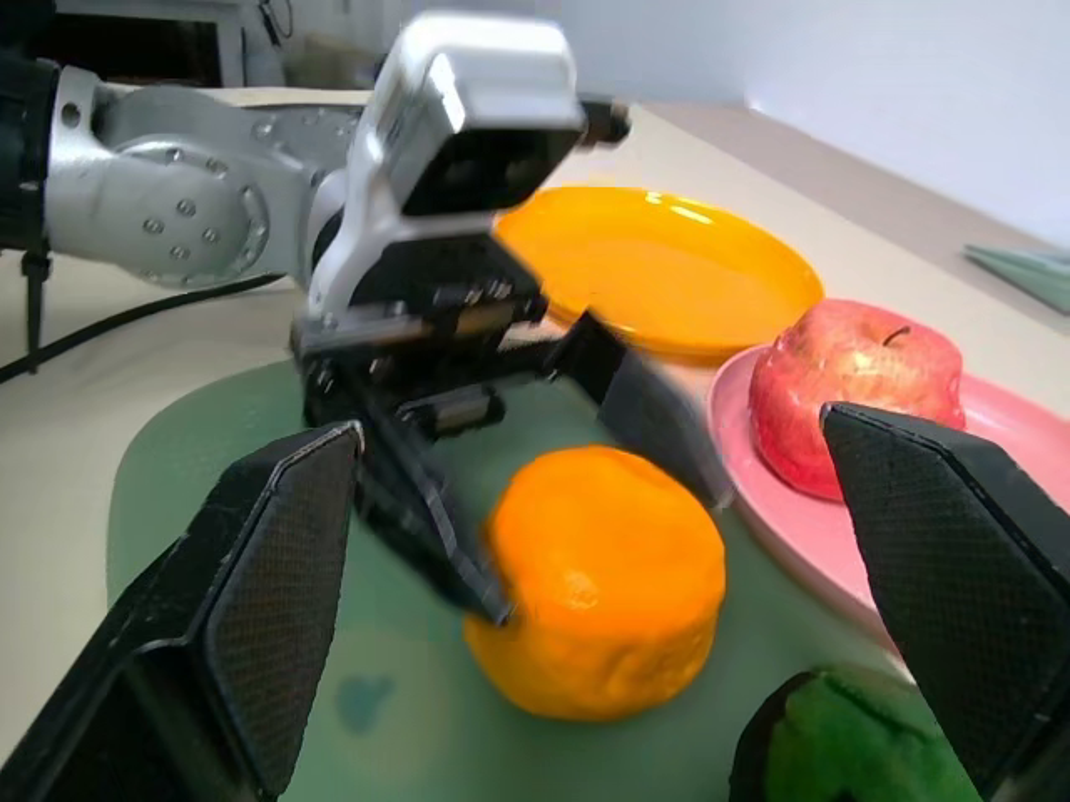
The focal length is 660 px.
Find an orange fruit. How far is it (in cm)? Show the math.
Location: (607, 552)
Endpoints: (570, 720), (628, 454)
Size in the image = √((628 - 570)² + (720 - 454)²) = 272 px
Physical size ≈ 6.8 cm
Depth = focal length × physical size / size in the image = 660 × 6.8 / 272 = 16.5 cm
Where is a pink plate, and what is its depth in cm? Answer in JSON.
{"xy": [808, 533], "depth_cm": 24.3}
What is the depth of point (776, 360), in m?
0.260
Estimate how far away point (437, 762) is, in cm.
15.9
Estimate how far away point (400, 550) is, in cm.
15.5
